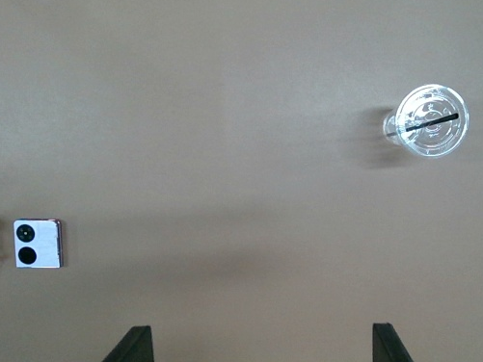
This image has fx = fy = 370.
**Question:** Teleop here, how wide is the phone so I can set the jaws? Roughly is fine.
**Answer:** My estimate is 8 cm.

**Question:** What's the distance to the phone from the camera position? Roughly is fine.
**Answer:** Depth: 64 cm.

